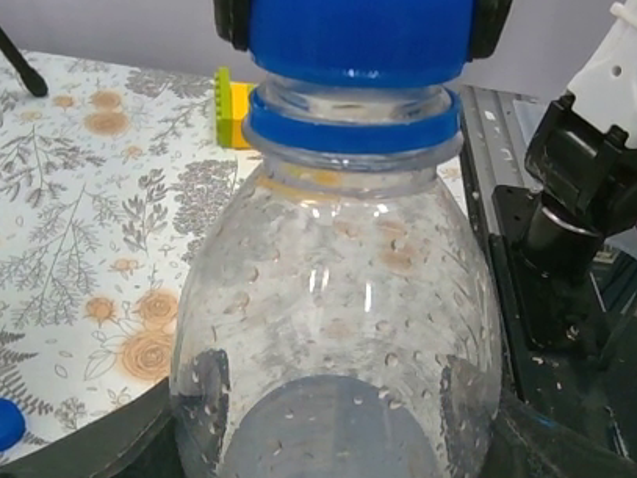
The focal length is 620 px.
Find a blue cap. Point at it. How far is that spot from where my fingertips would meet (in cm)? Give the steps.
Where the fingertips would meet: pixel (335, 368), depth ≈ 14.9 cm
Blue cap: pixel (345, 14), depth ≈ 7.1 cm
Forward = object depth - fingertip depth = 7.1 - 14.9 = -7.8 cm
Right of the fingertips ≈ 0.2 cm
Down from the fingertips ≈ -5.0 cm
Straight-line distance = sqrt(forward^2 + right^2 + down^2) = sqrt((-7.8)^2 + 0.2^2 + (-5.0)^2) = 9.3 cm
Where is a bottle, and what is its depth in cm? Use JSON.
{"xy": [334, 381], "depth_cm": 8.8}
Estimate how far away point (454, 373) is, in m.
0.095
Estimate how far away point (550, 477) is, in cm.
7.8
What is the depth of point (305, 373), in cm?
8.8
